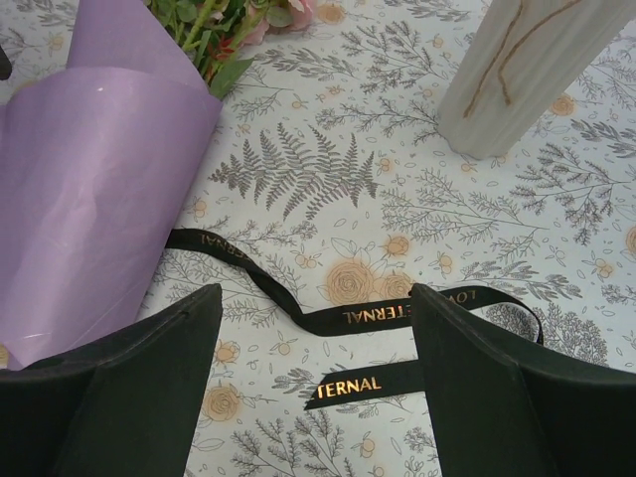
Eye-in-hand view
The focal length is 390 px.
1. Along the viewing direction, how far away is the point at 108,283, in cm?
Its depth is about 28.4cm.
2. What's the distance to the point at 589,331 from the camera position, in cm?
33.2cm.
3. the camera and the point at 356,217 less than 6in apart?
no
